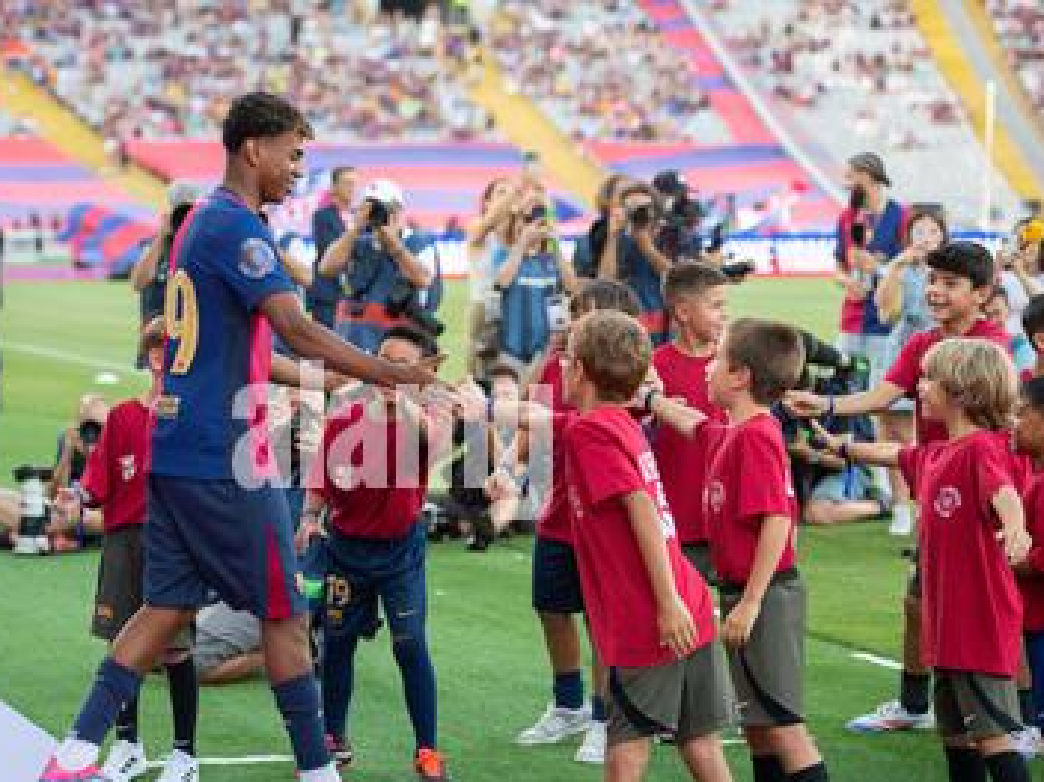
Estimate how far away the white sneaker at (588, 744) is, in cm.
879.7
